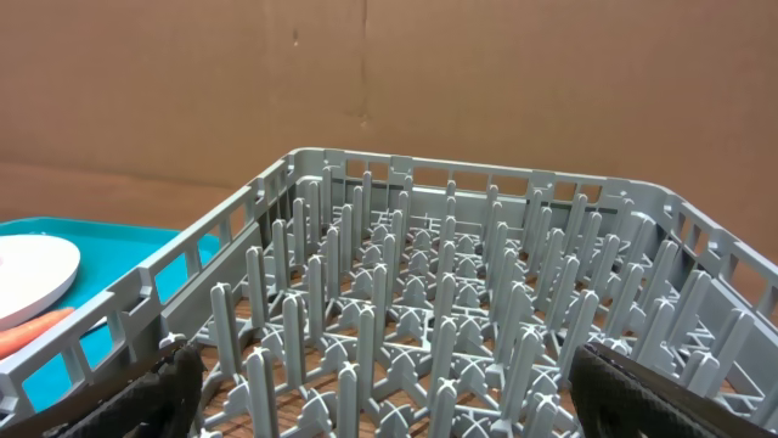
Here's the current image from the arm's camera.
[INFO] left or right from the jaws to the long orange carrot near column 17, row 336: left
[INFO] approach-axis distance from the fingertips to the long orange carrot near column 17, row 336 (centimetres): 17.1
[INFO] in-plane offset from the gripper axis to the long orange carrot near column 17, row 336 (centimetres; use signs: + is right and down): -29.6, 14.5
